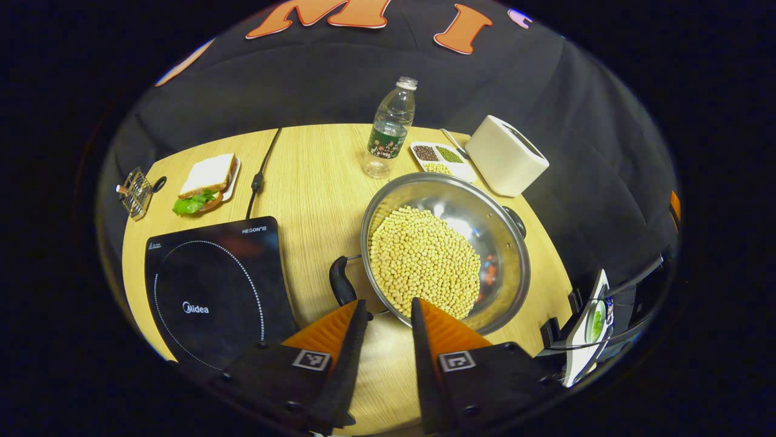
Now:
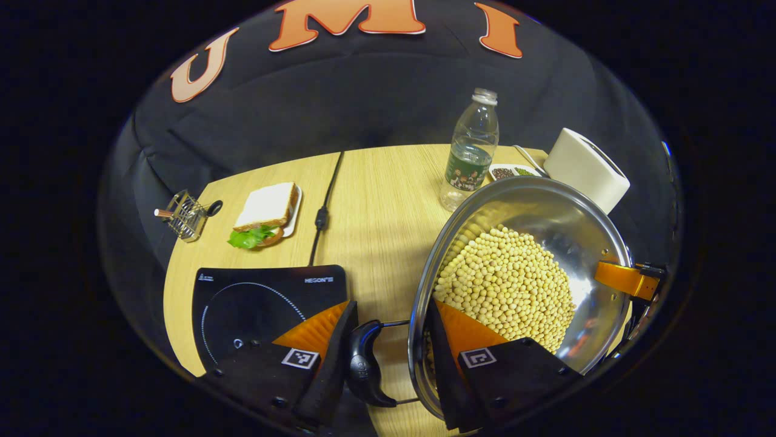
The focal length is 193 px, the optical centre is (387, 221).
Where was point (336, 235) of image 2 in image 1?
[269, 197]
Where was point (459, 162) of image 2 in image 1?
[378, 135]
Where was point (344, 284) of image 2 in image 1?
[277, 235]
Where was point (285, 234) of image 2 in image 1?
[224, 198]
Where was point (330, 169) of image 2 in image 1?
[268, 142]
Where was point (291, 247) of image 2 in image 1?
[229, 210]
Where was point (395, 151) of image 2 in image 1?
[327, 128]
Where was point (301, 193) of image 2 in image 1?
[240, 163]
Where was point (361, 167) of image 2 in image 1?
[296, 140]
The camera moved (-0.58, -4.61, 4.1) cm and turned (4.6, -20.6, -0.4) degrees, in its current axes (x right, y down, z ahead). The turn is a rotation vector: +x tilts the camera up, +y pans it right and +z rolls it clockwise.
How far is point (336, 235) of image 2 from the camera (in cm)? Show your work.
In image 1: (269, 197)
Lens distortion: too large to triangulate
Estimated depth ≈ 29.6 cm
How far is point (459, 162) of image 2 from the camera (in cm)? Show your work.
In image 1: (378, 135)
Lens distortion: too large to triangulate
Estimated depth ≈ 24.2 cm
